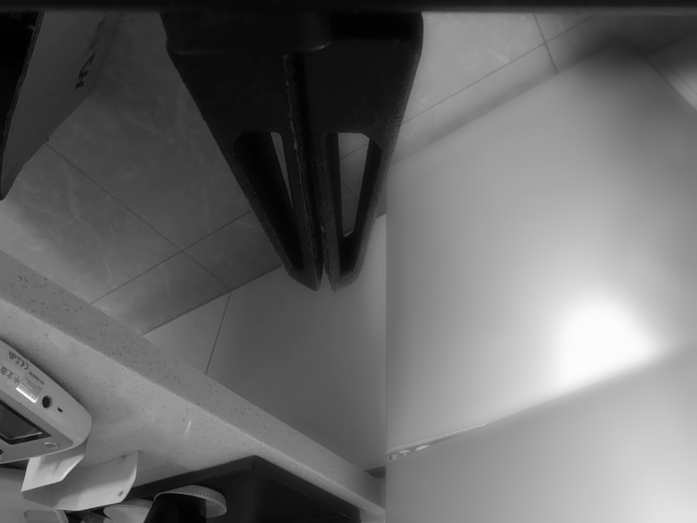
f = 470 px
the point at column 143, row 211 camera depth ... 5ft
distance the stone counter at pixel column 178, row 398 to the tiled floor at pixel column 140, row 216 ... 3ft
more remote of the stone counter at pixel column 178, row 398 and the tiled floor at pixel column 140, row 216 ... the tiled floor
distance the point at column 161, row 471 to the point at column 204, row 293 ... 3ft
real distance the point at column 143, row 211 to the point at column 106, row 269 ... 1ft
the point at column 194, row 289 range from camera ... 5ft
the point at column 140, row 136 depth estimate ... 4ft
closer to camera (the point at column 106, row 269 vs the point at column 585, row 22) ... the point at column 585, row 22
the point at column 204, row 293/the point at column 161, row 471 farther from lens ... the point at column 204, row 293
